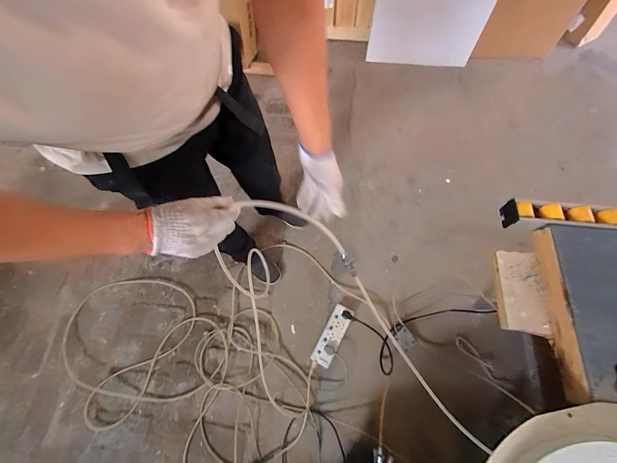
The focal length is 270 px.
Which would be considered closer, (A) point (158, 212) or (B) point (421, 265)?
(A) point (158, 212)

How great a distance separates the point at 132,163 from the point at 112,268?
3.688 feet

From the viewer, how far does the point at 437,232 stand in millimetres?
1270

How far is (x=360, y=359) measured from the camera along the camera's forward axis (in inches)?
42.36

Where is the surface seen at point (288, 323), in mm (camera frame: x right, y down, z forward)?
(-88, 408, 1177)

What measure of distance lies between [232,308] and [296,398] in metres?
0.458

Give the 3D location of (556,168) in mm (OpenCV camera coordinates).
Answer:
(1412, -360, 1505)

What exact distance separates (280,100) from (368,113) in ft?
1.860

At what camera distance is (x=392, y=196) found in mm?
1388

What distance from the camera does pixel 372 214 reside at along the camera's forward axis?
1319 millimetres

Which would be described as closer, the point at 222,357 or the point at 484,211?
the point at 222,357

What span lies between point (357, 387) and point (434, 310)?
44.3 cm

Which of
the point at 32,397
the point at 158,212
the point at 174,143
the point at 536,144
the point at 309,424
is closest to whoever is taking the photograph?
the point at 158,212

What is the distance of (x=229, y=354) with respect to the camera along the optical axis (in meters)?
1.143

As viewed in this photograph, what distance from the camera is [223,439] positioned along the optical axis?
3.491ft

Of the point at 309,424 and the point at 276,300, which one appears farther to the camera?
the point at 276,300

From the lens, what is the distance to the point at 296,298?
122.1 centimetres

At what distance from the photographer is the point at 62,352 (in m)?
1.177

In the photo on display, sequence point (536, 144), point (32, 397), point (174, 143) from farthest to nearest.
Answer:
point (536, 144) → point (32, 397) → point (174, 143)

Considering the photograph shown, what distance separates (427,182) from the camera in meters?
1.437

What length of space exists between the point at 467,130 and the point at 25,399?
2522mm

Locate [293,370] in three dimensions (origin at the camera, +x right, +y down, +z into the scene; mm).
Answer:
(-60, 572, 1090)

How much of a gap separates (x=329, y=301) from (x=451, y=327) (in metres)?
0.534
